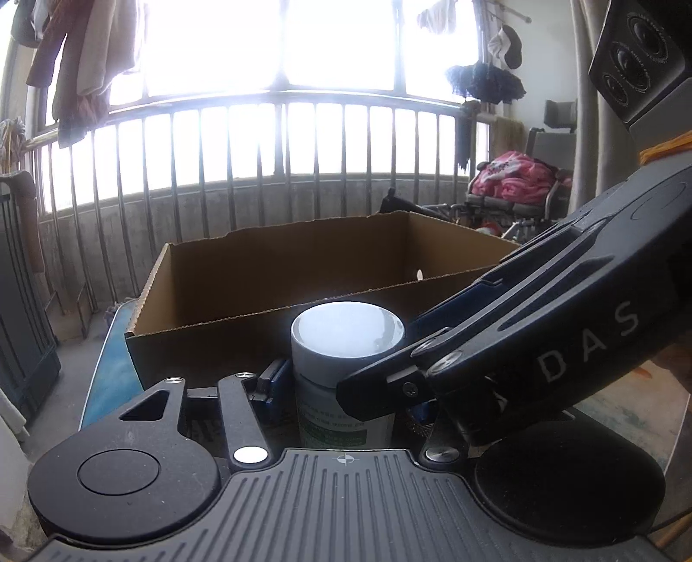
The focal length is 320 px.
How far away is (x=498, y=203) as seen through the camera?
1254 mm

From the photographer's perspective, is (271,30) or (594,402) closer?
(594,402)

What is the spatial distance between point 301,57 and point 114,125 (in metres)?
1.01

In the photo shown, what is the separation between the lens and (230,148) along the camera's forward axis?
1380 millimetres

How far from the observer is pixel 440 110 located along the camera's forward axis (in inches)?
64.53

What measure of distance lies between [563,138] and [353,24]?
1.30 metres

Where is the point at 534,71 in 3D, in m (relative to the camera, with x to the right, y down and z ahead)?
(1.139, -1.312, 1.422)

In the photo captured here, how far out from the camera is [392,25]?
145.5 cm

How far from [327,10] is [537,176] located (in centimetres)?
142.0

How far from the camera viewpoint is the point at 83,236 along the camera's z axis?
1243 mm

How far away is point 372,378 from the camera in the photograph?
0.09 m

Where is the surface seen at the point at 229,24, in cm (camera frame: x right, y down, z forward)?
(-61.7, -134.6, 117.5)

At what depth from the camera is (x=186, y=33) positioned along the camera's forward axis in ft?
3.66

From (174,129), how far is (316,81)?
75.6cm

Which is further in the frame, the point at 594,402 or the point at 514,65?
the point at 514,65

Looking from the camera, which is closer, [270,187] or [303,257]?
[303,257]

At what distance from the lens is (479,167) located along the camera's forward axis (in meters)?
1.43

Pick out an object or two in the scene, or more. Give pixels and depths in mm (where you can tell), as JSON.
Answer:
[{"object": "cardboard box", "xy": [216, 341]}, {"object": "jar", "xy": [346, 346], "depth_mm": 109}]
